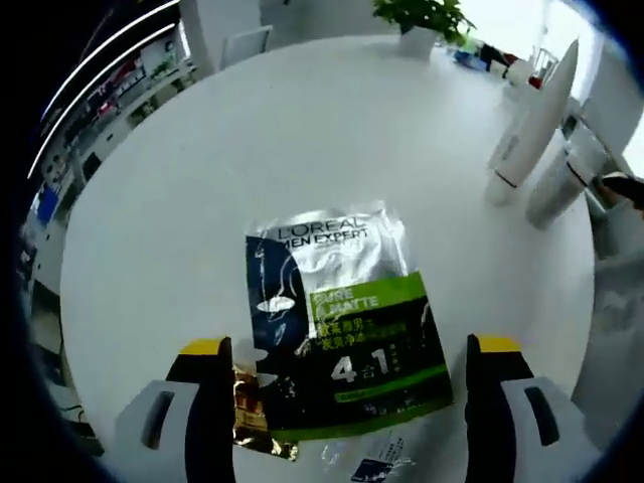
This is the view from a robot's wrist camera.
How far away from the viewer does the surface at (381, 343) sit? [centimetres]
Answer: 12.0 cm
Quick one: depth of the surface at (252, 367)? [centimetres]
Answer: 11.3 cm
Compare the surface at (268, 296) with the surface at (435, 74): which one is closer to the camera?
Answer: The surface at (268, 296)
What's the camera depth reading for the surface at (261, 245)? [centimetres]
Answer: 15.2 cm
